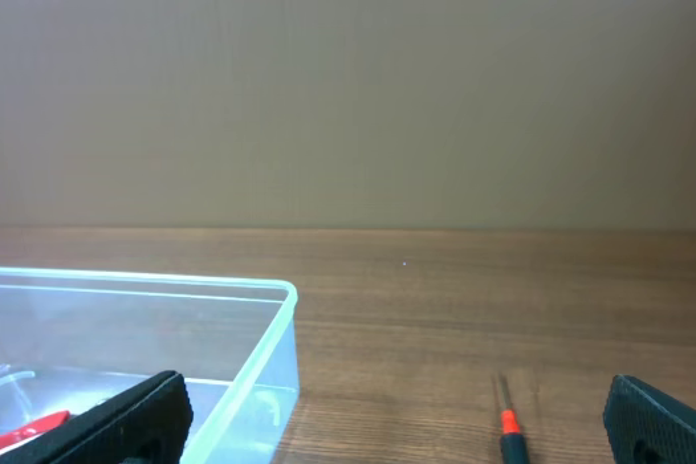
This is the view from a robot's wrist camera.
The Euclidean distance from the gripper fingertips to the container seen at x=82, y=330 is 38 cm.
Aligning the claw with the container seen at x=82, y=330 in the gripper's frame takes 27 cm to the left and 15 cm down.
